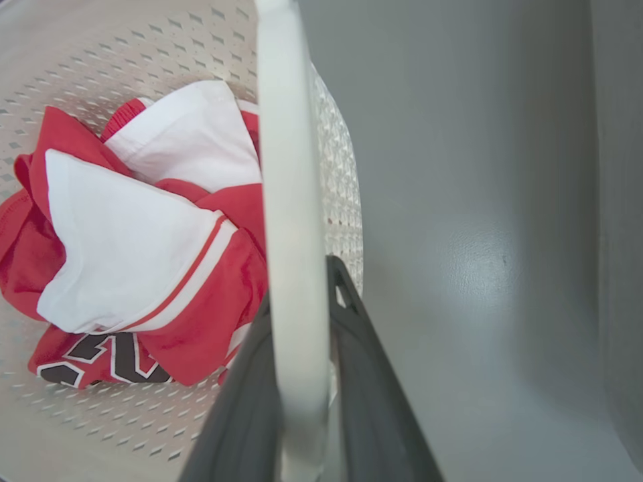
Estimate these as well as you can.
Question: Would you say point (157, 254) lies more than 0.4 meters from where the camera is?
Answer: no

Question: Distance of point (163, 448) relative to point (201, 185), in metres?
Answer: 0.163 meters

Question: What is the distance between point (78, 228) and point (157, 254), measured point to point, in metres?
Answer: 0.054 meters

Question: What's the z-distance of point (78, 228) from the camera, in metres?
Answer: 0.184 meters

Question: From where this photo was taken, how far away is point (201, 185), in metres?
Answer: 0.200 meters

